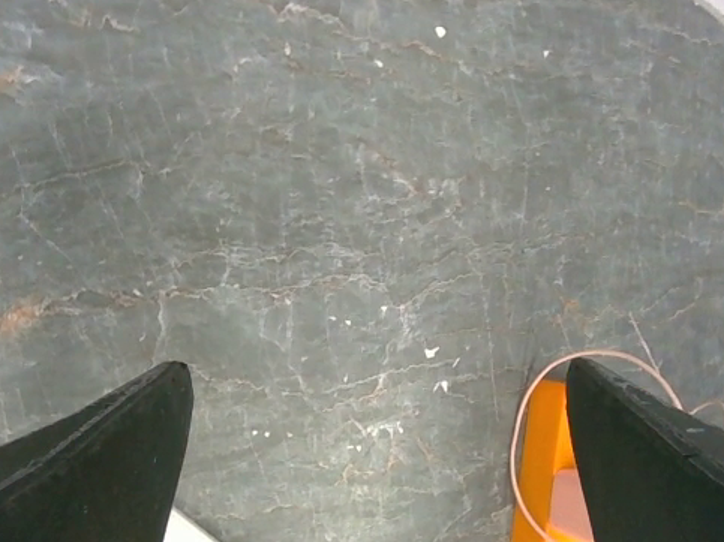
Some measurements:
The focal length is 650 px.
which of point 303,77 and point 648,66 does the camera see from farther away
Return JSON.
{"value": "point 648,66"}
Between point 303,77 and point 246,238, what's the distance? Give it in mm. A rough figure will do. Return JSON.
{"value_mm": 96}
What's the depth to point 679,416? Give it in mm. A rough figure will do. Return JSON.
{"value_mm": 104}
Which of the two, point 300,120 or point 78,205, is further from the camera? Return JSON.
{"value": "point 300,120"}
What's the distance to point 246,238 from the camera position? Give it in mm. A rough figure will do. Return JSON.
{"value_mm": 343}
